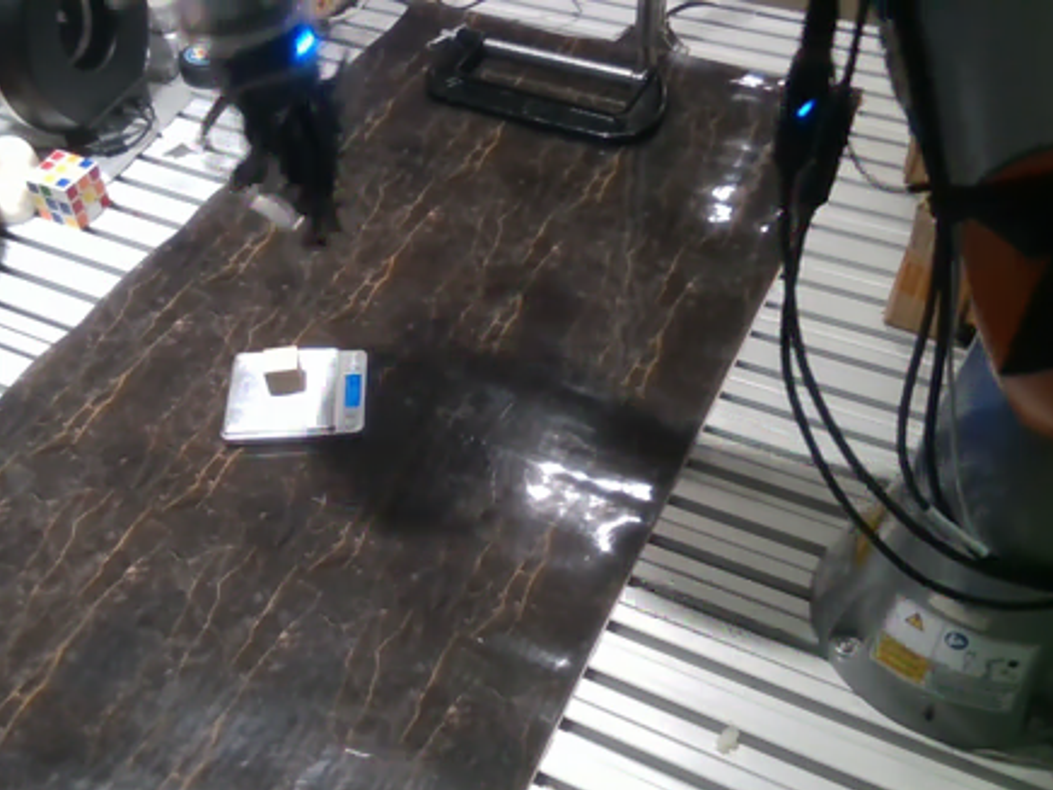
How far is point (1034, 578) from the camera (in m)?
0.66
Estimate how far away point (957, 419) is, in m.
0.69
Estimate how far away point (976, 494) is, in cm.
66.9
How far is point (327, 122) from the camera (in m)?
0.83
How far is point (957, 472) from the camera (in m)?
0.68
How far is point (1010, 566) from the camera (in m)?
0.66
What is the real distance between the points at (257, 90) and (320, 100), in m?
0.10
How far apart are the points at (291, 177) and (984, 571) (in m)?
0.53
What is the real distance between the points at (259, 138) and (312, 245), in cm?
10.6
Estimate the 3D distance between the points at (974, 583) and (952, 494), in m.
0.06
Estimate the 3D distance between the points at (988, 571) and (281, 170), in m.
0.53
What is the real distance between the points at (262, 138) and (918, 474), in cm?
48.3
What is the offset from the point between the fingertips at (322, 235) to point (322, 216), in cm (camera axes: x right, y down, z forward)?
0.0, -1.5, 0.0
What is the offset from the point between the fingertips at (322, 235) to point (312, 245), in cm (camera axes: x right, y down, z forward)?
-0.4, 1.1, -2.2
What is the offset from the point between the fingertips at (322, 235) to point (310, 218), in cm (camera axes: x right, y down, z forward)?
-0.4, -0.6, -3.7
